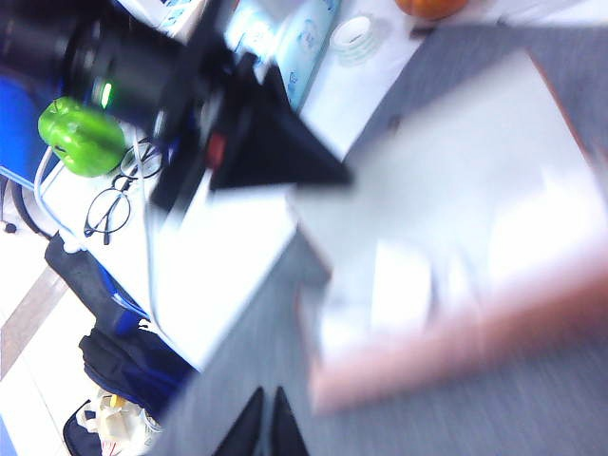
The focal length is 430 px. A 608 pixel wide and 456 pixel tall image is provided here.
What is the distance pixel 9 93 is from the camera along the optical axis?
0.603m

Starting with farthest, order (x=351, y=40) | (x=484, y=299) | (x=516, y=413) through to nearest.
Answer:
1. (x=351, y=40)
2. (x=484, y=299)
3. (x=516, y=413)

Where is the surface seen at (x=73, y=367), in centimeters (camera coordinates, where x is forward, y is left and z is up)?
(172.9, 93.9, -56.0)

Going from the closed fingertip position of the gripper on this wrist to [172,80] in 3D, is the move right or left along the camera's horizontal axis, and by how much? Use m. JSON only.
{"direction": "left", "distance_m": 0.056}

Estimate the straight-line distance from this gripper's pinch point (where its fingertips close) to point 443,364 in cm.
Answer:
14.3

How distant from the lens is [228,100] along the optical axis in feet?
0.688

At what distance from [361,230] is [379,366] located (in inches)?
3.38

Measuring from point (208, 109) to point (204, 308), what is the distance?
194 millimetres

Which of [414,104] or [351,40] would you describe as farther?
[351,40]

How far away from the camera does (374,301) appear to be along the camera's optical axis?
9.87 inches

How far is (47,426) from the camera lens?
165.0 cm

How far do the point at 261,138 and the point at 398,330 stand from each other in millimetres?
127

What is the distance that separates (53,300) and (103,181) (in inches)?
71.16

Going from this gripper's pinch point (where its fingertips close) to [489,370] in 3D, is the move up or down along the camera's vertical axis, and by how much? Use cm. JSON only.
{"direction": "down", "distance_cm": 2.9}

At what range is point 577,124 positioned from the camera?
231 millimetres

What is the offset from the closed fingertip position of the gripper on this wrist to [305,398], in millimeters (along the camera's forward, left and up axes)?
(152, -7, -61)

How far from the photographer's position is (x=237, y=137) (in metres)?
0.218

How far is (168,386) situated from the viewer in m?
0.978

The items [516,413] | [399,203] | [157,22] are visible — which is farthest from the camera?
[157,22]

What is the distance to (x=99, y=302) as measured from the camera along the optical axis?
41.34 inches

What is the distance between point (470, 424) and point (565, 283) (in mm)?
78

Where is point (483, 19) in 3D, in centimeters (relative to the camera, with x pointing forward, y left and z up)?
(34.6, -13.8, 16.5)

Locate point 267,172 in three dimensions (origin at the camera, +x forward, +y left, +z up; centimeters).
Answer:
(24.2, 2.4, 3.0)

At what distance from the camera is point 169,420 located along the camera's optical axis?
11.70 inches

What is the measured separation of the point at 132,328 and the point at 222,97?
924mm

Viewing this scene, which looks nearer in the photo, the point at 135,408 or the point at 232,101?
the point at 232,101

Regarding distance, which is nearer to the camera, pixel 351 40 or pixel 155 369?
pixel 351 40
